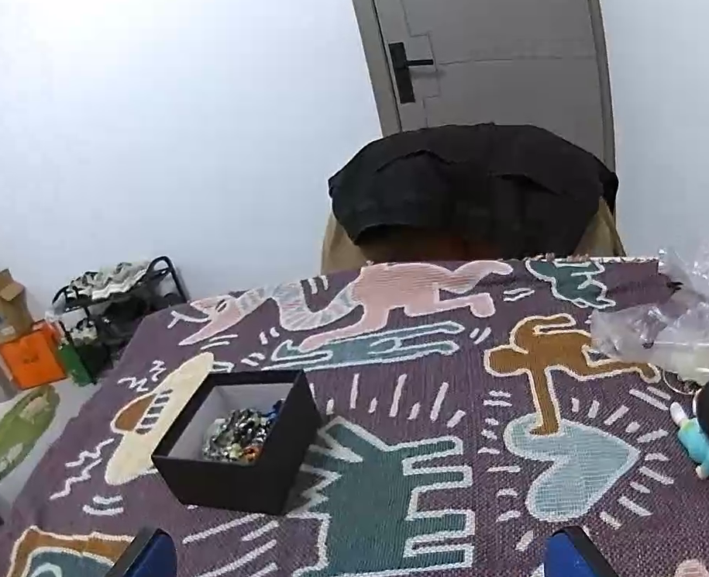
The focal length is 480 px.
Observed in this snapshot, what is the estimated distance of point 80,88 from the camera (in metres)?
1.712

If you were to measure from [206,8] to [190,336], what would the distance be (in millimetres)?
1522

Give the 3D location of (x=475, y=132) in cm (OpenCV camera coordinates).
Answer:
(21.4, -29.3, 82.5)

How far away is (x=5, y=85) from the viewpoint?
168.5cm

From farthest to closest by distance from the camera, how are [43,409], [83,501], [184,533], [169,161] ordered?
[43,409]
[169,161]
[83,501]
[184,533]

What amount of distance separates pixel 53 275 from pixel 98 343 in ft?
1.634

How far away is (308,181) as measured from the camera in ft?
6.090

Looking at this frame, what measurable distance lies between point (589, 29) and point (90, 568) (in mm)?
1994

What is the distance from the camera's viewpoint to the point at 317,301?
2.132 feet

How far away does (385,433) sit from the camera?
396 mm

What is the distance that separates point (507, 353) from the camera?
46.5 centimetres

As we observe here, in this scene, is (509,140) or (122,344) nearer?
(509,140)

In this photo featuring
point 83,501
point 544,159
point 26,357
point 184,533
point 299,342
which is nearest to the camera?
point 184,533

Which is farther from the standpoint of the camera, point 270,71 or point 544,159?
point 270,71

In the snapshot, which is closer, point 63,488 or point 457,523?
point 457,523

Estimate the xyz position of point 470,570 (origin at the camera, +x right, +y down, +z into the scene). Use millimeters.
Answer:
(75, 175, 258)

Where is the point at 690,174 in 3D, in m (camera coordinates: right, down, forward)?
(0.916, -0.377, 1.073)

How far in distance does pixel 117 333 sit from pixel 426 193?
1719 mm

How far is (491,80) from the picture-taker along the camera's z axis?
1.596 metres

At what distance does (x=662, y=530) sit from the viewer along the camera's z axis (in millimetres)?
242

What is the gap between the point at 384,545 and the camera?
29.2 cm

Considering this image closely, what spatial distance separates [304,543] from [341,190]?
2.102 feet

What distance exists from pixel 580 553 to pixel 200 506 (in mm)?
353
